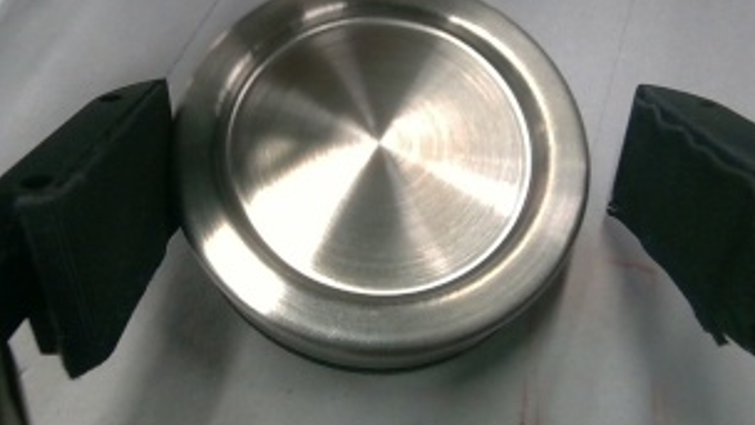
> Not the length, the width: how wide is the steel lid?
7 cm
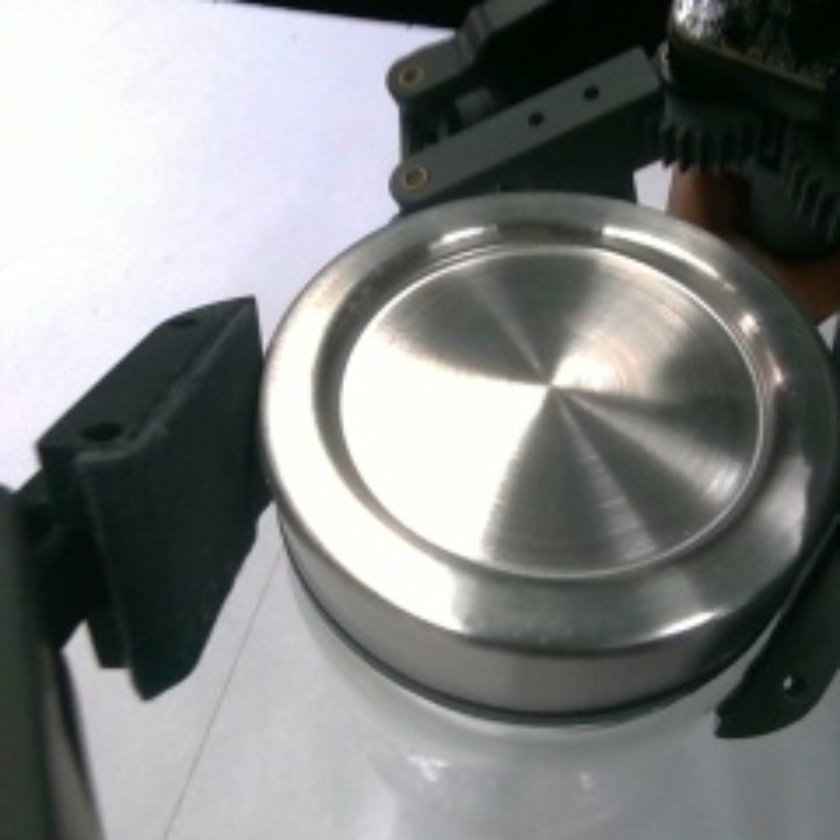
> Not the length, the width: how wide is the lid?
6 cm
